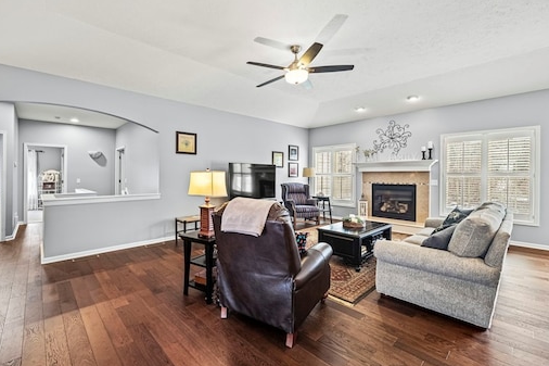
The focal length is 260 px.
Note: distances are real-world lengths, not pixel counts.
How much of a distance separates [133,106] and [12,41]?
170cm

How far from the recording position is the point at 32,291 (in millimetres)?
2670

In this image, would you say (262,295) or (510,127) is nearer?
(262,295)

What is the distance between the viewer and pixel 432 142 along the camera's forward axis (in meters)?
5.98

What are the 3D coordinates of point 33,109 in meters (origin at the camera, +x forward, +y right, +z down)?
(5.13, -5.19, -1.59)

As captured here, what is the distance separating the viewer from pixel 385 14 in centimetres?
287

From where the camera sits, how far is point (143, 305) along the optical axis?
251 centimetres

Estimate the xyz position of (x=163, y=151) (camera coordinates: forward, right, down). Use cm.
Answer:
(476, -213, -60)

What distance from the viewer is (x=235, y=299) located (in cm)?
222

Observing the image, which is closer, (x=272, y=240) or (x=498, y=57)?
(x=272, y=240)

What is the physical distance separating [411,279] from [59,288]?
374cm

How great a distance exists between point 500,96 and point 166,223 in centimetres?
676

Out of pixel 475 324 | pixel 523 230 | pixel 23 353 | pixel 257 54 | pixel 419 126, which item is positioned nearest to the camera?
pixel 23 353

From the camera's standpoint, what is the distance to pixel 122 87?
4.14 meters

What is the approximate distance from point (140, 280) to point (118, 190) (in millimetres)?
5493

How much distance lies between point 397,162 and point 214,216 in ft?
17.4

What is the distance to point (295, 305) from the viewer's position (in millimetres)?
1976

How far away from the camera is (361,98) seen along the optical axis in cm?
592

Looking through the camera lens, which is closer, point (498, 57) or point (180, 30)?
point (180, 30)

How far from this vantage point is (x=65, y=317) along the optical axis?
2.24 m

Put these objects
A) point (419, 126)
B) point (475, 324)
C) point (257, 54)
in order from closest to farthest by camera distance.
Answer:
point (475, 324) → point (257, 54) → point (419, 126)

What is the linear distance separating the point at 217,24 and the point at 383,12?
1.84m

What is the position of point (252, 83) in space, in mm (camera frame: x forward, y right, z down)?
(4973, -456, -1949)
